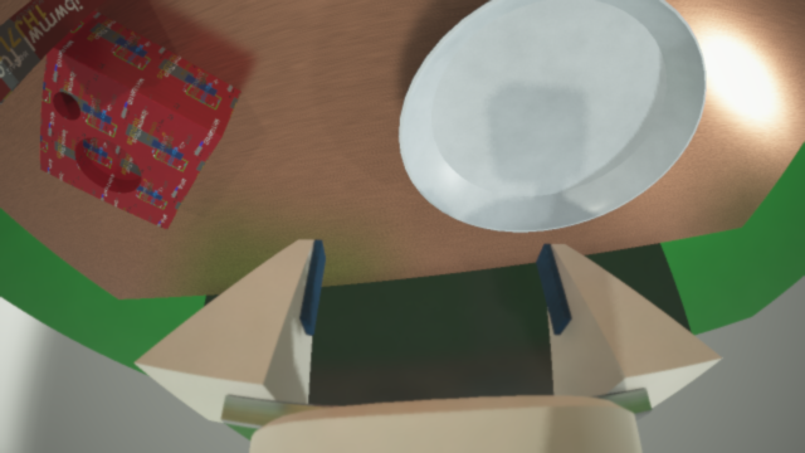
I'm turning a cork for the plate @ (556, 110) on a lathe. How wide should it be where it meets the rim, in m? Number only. 0.20
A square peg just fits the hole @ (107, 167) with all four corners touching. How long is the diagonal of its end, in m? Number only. 0.05
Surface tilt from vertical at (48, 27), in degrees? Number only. 0
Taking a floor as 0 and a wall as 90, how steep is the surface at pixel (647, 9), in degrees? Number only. 46
